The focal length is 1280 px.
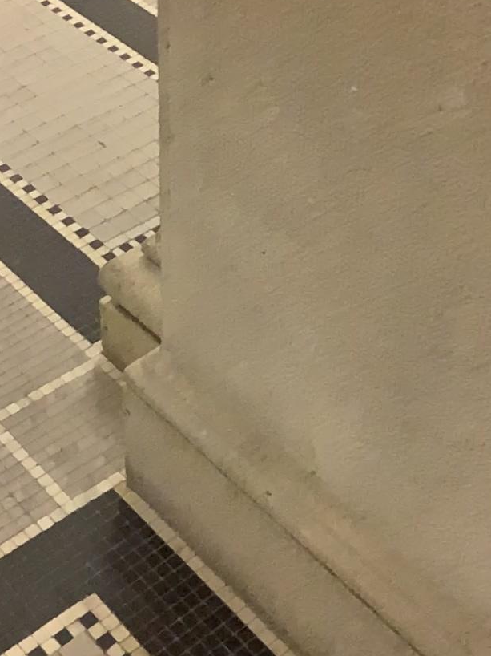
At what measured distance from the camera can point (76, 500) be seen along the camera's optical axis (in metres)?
1.77

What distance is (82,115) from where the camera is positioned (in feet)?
7.97

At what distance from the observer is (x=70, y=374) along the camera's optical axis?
6.34 feet

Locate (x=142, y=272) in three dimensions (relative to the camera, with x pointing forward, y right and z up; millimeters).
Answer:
(1826, -148, 80)

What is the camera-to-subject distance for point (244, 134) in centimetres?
125

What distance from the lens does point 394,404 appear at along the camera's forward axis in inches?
49.7

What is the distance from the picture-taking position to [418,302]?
1.16 meters

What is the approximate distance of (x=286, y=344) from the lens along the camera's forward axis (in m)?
1.36

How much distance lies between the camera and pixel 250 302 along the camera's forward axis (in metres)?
1.38

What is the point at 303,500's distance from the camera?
1.45 meters
